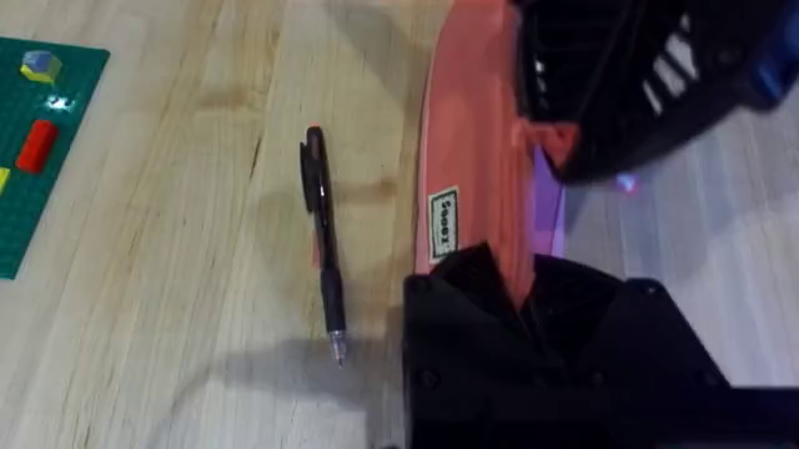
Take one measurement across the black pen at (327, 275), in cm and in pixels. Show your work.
Physical size ≈ 14.3 cm
Opposite edges: (309, 128), (339, 363)
Size in the image = √((339 − 309)² + (363 − 128)²) = 237 px
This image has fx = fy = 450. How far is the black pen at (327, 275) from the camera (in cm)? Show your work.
Distance = focal length × physical size / size in the image = 450 × 14.3 / 237 = 27.2 cm
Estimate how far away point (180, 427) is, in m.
0.233
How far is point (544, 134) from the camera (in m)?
0.191
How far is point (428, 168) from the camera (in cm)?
22.2
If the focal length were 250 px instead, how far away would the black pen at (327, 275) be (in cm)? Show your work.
Distance = focal length × physical size / size in the image = 250 × 14.3 / 237 = 15.1 cm
